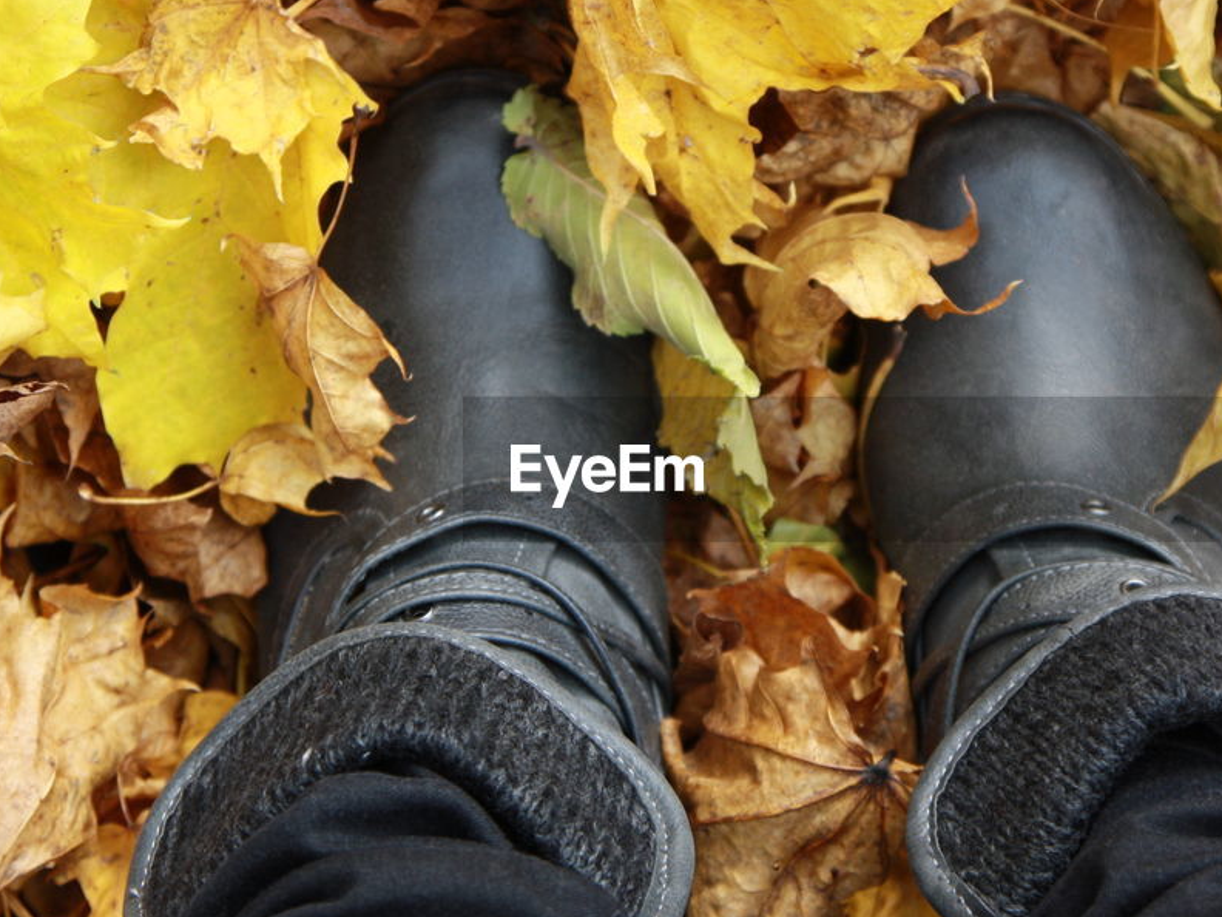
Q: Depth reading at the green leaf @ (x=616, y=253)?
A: About 56.4 cm.
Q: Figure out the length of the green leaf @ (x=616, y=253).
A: About 12.5 cm.
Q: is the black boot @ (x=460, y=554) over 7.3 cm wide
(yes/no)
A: Yes.
